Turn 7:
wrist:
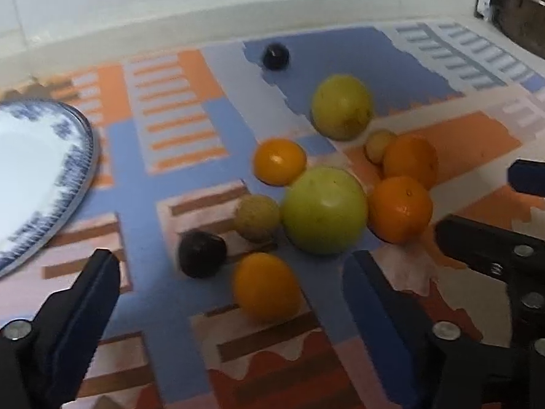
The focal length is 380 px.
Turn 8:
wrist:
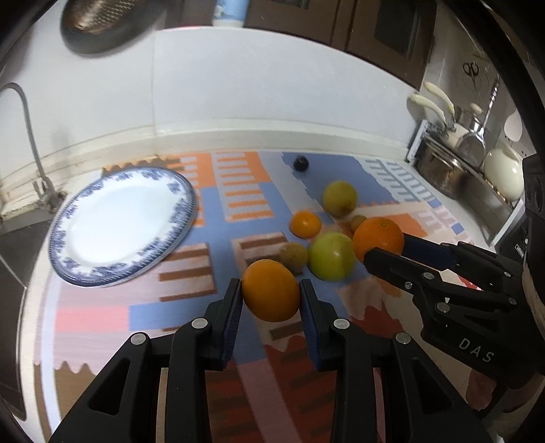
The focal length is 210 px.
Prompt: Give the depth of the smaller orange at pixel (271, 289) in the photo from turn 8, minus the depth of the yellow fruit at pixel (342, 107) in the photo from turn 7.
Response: -15.9 cm

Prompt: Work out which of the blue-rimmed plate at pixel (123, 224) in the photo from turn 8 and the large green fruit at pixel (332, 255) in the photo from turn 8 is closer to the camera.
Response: the large green fruit

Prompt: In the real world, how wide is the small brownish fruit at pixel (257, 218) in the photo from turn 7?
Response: approximately 2.7 cm

